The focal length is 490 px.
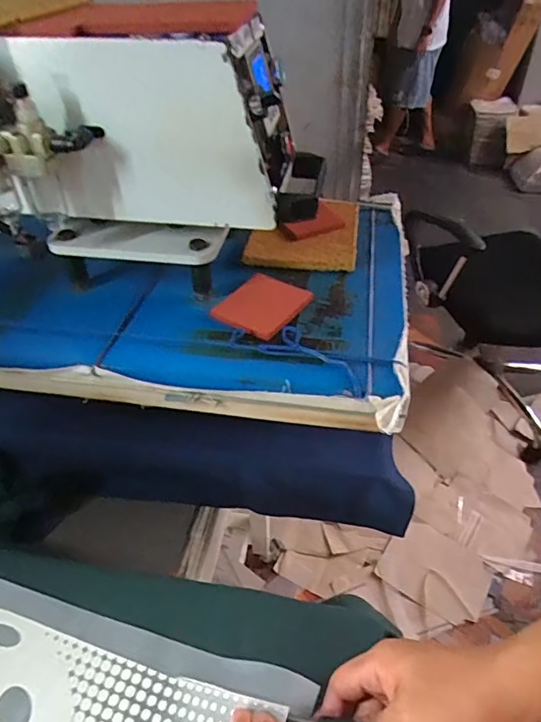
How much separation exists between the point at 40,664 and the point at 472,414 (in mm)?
1590

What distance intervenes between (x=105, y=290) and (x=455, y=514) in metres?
1.307

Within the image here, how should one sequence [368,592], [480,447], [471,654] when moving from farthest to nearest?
[480,447], [368,592], [471,654]

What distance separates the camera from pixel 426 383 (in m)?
1.707

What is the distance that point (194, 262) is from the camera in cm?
51.6

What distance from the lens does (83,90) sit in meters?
0.430

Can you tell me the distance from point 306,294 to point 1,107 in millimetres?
340

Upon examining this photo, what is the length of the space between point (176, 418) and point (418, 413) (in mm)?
1275

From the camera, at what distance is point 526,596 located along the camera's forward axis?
1.339 meters

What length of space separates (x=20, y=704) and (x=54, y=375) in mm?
277

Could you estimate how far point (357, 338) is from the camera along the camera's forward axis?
0.502 m

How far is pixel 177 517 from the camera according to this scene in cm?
59.8

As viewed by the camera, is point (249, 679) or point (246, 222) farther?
point (246, 222)

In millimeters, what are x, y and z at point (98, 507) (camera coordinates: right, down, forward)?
(-209, 178, 600)

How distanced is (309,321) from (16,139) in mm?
317

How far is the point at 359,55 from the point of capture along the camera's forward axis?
1430 mm

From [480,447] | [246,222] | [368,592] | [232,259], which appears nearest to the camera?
[246,222]

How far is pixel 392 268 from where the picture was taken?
24.31 inches

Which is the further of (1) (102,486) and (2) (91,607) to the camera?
(1) (102,486)

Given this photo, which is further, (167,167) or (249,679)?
(167,167)

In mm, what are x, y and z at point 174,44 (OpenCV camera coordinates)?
(-76, -250, 389)

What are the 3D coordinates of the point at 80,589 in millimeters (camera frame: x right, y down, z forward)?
(-171, 205, 443)

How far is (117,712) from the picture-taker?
0.375 metres
